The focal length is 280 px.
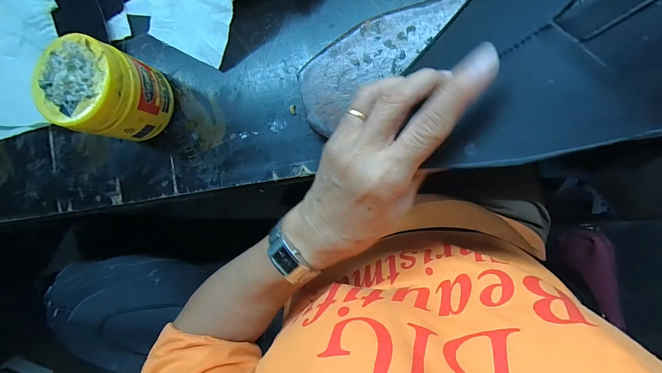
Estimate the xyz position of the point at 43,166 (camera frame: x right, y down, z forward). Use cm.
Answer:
(-39.0, -2.7, 38.5)

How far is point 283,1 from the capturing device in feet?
1.107

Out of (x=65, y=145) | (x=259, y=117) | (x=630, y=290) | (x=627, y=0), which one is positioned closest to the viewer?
(x=627, y=0)

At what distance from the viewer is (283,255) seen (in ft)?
0.729

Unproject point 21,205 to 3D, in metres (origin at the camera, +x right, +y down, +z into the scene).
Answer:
(-0.437, 0.027, 0.401)

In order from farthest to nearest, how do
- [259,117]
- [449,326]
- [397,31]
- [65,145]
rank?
[65,145] > [259,117] > [397,31] > [449,326]

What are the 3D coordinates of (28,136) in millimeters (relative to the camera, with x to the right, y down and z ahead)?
(-414, -68, 388)

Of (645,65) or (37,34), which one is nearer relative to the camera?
(645,65)

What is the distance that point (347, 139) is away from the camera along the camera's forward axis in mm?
182

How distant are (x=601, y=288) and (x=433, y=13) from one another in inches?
18.31

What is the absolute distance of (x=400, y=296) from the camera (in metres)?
0.220

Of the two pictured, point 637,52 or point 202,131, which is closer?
point 637,52

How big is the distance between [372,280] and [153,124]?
301 mm

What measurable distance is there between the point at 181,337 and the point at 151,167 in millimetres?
218

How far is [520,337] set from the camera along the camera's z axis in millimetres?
174

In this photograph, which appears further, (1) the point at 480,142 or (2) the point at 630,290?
(2) the point at 630,290

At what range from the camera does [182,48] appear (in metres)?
0.353

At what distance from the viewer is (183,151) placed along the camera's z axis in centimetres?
36.0

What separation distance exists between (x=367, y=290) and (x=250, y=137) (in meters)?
0.227

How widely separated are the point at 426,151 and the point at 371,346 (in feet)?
0.410

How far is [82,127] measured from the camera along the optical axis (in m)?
0.278

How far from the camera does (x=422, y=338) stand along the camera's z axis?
186 millimetres

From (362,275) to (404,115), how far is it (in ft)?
0.532
